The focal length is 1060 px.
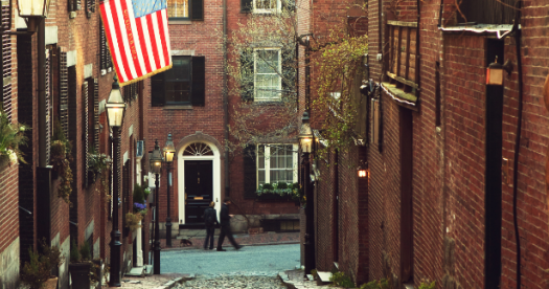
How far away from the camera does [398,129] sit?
48.2ft

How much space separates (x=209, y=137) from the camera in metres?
40.7

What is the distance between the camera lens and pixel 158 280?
81.5 ft

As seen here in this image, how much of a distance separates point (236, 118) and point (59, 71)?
21.9 m

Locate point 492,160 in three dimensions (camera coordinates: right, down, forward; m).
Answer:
(1.91, 0.14, 9.41)

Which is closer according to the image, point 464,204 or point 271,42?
point 464,204

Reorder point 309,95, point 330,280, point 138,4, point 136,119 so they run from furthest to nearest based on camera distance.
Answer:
point 136,119 → point 309,95 → point 330,280 → point 138,4

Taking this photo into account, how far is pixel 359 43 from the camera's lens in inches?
813

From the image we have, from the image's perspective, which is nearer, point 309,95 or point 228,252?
point 309,95

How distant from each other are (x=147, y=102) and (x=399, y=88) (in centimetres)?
2505

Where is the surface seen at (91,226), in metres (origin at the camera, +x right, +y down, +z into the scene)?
(-4.00, 1.80, 23.08)

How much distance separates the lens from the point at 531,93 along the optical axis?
799 cm

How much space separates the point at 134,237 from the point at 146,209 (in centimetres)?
188

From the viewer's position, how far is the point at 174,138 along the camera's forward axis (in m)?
40.8

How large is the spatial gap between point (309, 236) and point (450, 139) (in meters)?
15.2

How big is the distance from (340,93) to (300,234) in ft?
49.4

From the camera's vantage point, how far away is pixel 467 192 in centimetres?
1024

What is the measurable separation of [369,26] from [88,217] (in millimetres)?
7966

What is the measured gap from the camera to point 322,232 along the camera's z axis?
89.7 feet

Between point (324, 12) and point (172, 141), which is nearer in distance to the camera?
point (324, 12)

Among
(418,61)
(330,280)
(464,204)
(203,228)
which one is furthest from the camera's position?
(203,228)

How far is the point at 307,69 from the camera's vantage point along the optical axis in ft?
92.2

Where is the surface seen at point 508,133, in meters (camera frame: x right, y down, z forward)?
(1.89, -0.09, 8.66)
